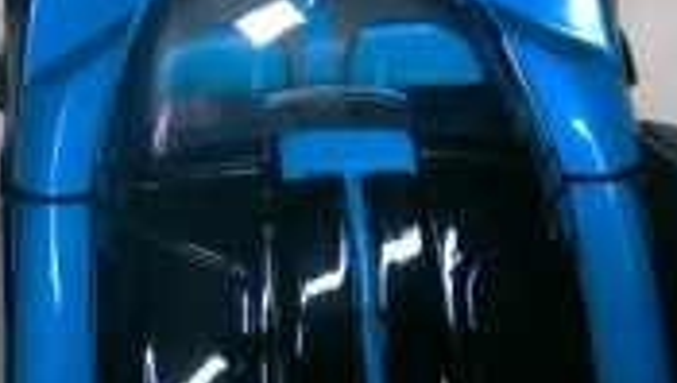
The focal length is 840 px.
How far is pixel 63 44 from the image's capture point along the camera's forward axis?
77mm

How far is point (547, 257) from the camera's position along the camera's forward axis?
79 millimetres

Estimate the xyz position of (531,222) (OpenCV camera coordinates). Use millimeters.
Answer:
(17, 3, 80)

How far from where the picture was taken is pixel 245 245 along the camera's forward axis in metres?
0.074

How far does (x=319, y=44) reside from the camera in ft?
0.262

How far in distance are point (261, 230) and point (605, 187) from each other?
3.2 centimetres

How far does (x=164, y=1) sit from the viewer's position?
79 millimetres

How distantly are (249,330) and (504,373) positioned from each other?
0.022 meters

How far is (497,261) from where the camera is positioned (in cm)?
7.8

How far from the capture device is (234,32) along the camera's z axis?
7.9 cm

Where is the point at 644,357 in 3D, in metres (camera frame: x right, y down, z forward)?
(0.025, 0.014, 0.078)

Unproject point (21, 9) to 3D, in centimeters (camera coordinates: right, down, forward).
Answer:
(-3.1, -1.8, 7.9)

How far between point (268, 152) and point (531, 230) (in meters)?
0.025

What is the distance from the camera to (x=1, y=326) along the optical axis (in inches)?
3.57

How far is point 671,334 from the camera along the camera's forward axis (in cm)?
8.6
